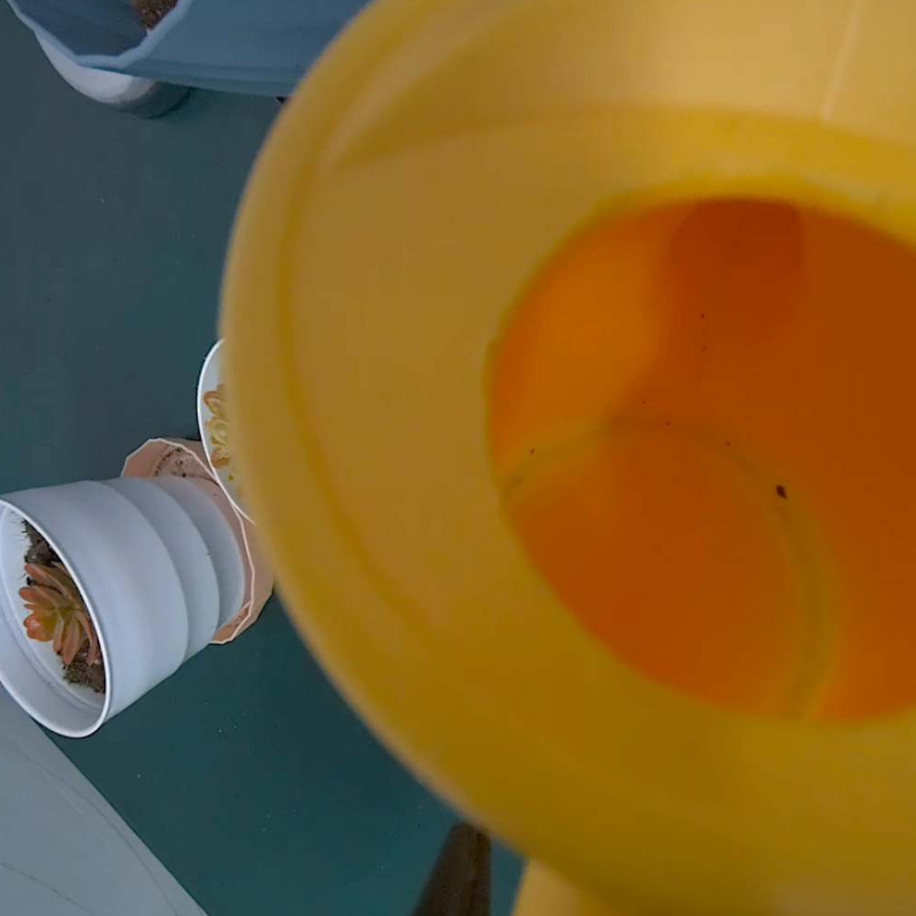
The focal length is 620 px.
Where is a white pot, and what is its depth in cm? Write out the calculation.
Position in the image: (142, 537)
Edge pixels: (84, 481), (121, 708)
Span in pixels = √((121 − 84)² + (708 − 481)²) = 230 px
Physical span ≈ 11.4 cm
Depth = focal length × physical span / span in pixels = 620 × 11.4 / 230 = 30.7 cm
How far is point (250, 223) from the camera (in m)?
0.07
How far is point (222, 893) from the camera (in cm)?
56.6
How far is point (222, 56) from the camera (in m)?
0.19
